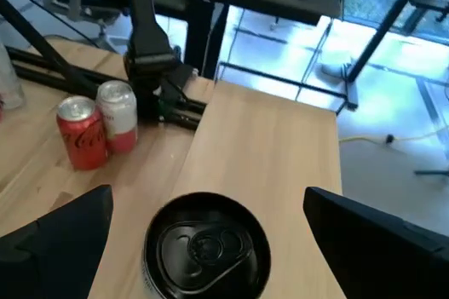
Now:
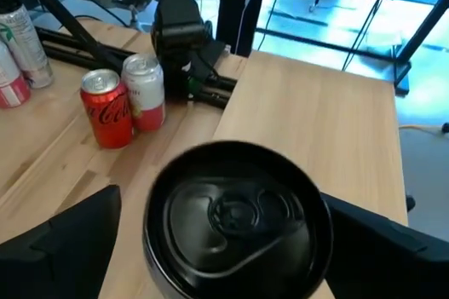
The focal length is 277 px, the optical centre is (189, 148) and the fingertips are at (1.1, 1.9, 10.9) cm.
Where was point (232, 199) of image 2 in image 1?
[204, 237]
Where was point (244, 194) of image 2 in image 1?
[212, 233]
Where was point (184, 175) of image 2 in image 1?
[169, 219]
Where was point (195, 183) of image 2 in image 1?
[177, 226]
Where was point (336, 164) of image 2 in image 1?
[288, 184]
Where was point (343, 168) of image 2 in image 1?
[295, 188]
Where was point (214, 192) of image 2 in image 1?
[191, 233]
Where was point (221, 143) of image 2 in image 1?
[195, 194]
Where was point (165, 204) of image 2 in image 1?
[157, 242]
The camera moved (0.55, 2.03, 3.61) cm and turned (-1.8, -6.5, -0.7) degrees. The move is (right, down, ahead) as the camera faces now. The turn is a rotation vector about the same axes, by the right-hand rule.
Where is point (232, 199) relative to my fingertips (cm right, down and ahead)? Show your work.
Same point in image 1: (204, 237)
Lens distortion: small
Without the rotation = (204, 237) rotated by (1.8, 6.5, 0.7) degrees = (235, 229)
Parallax in y = 229 - 199 = 30 px
Pixels from centre = 229 - 148 = 81 px
Depth = (focal length × move down - pixels from centre × move ahead) / parallax = (277 × 2.03 - 81 × 3.61) / 30 = (562.31 - 292.41) / 30 = 269.9 / 30 = 9.0 cm
Right of the camera = (x - centre x) × depth / focal length = (232 - 189) × 9.0 / 277 = 1.4 cm
Down from the camera = (y - centre y) × depth / focal length = (199 - 148) × 9.0 / 277 = 1.7 cm
From the fingertips = (right, down, depth) - fingertips = (1.4, 1.7, 9.0) - (1.1, 1.9, 10.9) = (0.3, -0.2, -1.9) cm
Between the fingers? yes
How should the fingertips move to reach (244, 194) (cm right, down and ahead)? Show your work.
Same point in image 1: (212, 233)
Lens distortion: small
Without the rotation = (212, 233) rotated by (1.8, 6.5, 0.7) degrees = (243, 225)
Parallax in y = 225 - 194 = 31 px
Pixels from centre = 225 - 148 = 77 px
Depth = (focal length × move down - pixels from centre × move ahead) / parallax = (277 × 2.03 - 77 × 3.61) / 31 = (562.31 - 277.97) / 31 = 284.34 / 31 = 9.2 cm
Right of the camera = (x - centre x) × depth / focal length = (244 - 189) × 9.2 / 277 = 1.8 cm
Down from the camera = (y - centre y) × depth / focal length = (194 - 148) × 9.2 / 277 = 1.5 cm
From the fingertips = (right, down, depth) - fingertips = (1.8, 1.5, 9.2) - (1.1, 1.9, 10.9) = (0.7, -0.4, -1.7) cm
Between the fingers? yes
